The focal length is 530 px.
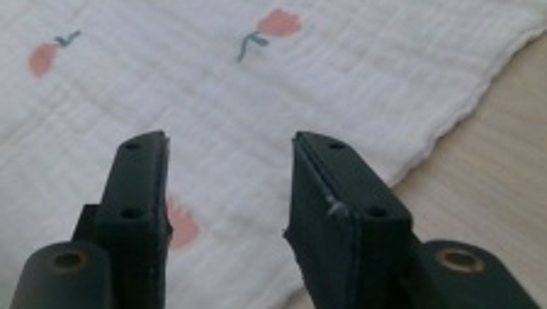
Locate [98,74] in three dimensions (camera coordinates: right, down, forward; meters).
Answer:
(-0.067, -0.031, 0.195)

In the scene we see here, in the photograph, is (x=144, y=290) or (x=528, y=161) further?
(x=528, y=161)

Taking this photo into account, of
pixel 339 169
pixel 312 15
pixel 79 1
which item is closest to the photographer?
pixel 339 169

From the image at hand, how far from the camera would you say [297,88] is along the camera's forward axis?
17.7 centimetres

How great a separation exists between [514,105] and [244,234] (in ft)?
0.279

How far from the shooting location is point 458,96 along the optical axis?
0.548 feet

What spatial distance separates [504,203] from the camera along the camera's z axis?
0.150 m

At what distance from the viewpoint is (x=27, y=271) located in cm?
6.3

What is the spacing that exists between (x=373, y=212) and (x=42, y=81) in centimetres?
16.4

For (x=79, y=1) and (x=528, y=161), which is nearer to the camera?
(x=528, y=161)

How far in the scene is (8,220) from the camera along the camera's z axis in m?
0.169

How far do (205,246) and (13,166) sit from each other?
0.081 m

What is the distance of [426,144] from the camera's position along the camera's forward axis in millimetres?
161

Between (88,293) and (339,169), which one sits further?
(339,169)

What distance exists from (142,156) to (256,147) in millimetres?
81

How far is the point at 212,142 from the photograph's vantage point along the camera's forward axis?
0.564 feet

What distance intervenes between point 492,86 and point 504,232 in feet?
0.148

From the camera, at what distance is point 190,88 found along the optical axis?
184 millimetres

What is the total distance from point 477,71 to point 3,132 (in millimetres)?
165

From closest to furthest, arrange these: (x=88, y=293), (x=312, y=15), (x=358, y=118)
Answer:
(x=88, y=293) → (x=358, y=118) → (x=312, y=15)

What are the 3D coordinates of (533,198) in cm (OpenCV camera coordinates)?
(6.6, 1.1, 14.9)

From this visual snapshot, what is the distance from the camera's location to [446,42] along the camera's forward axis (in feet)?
0.580

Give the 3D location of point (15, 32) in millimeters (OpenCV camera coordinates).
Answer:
(-112, -53, 214)
